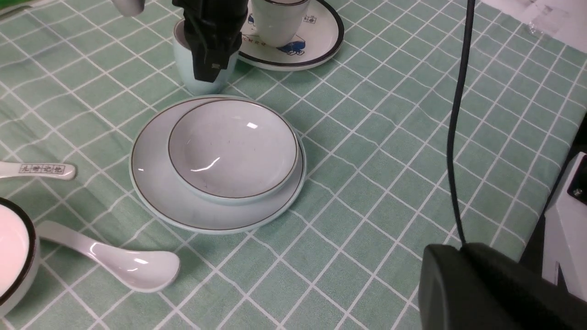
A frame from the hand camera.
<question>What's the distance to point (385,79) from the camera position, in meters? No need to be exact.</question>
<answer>Roughly 0.58 meters.</answer>
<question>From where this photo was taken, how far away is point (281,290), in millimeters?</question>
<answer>It's about 379 millimeters away.</answer>
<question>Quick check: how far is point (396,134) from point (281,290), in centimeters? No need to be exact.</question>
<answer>approx 25 centimeters</answer>
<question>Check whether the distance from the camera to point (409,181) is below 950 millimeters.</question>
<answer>yes</answer>
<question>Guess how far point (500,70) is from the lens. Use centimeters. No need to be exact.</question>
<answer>I'd say 63 centimeters.</answer>
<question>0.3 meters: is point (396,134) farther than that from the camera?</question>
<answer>yes</answer>
